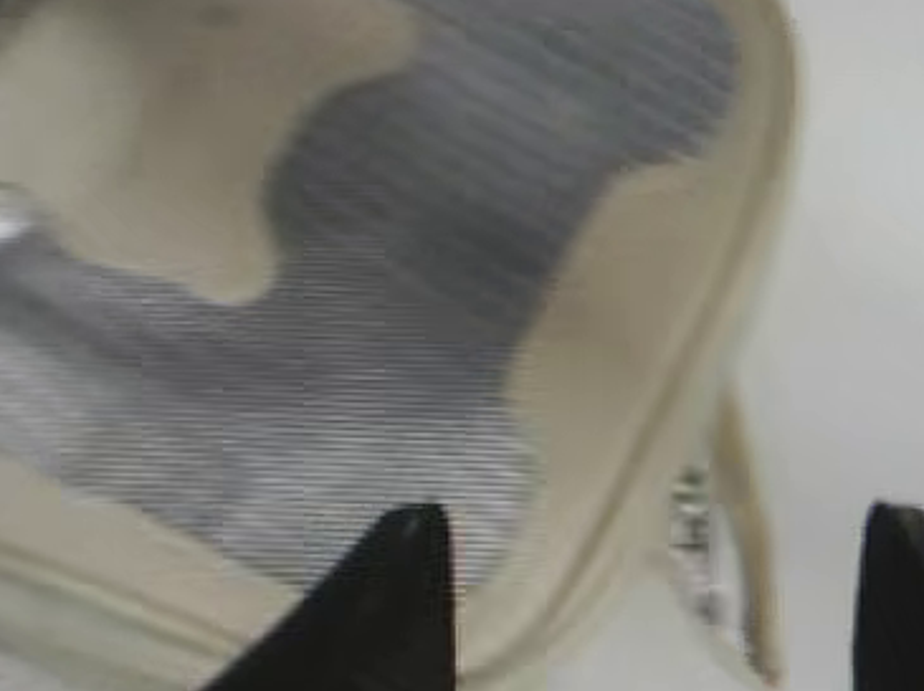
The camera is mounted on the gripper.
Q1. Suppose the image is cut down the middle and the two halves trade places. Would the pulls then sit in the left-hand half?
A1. Yes

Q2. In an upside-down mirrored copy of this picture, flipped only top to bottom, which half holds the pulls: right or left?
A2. Right

